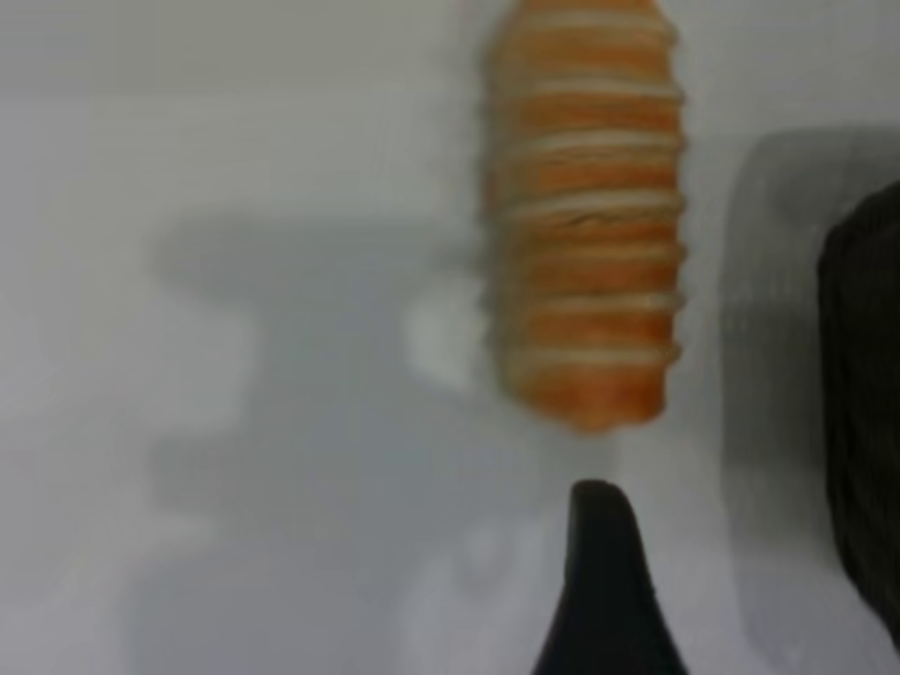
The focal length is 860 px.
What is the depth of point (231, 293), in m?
0.287
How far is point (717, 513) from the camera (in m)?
0.316
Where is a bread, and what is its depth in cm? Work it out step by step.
Position in the image: (582, 197)
Opposite edges: (487, 215), (679, 215)
Size in the image = 679 - 487 = 192 px
Real size ~ 6.2 cm
Distance from the camera = focal length * real size / size in the image = 860 * 6.2 / 192 = 27.8 cm
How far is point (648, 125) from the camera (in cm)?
27.6
